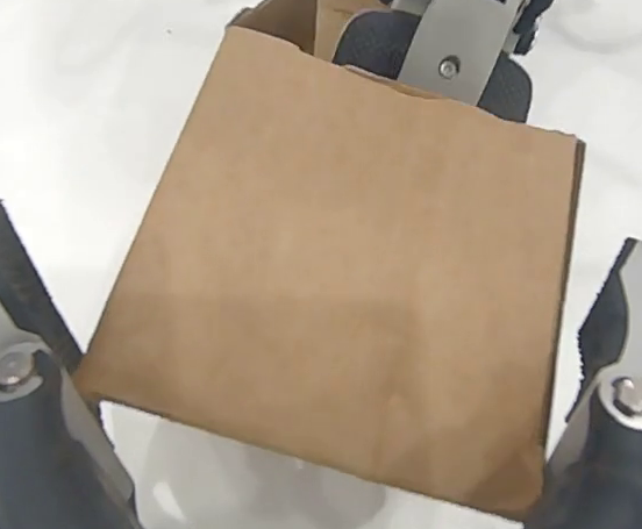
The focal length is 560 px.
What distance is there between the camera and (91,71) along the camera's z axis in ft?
0.65

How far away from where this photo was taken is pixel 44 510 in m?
0.07

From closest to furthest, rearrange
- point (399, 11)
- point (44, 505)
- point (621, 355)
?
point (44, 505)
point (621, 355)
point (399, 11)

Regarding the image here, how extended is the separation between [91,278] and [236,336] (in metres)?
0.10

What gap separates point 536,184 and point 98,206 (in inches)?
5.42

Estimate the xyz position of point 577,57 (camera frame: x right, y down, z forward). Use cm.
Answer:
(10.9, -8.7, 22.5)

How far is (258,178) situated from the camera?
0.362ft

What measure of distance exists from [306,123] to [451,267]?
4.2cm

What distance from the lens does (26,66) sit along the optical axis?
0.20 meters

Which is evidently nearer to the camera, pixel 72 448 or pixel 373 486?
pixel 72 448

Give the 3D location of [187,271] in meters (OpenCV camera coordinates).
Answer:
(-0.025, 0.001, 0.106)

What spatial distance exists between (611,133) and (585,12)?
62mm

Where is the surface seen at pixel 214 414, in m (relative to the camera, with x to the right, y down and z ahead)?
(-0.018, 0.026, 0.098)

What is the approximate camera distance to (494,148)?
0.12 metres

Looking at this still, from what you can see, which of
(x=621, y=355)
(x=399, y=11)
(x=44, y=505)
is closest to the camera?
(x=44, y=505)

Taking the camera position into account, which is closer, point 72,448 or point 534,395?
point 72,448

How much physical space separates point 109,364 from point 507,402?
0.235ft

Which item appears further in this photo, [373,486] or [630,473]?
[373,486]

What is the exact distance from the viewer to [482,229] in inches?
4.41

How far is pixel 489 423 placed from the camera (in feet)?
0.33

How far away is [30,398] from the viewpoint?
8.2cm

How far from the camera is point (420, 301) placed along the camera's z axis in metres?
0.11

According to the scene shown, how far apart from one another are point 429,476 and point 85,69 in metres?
0.18
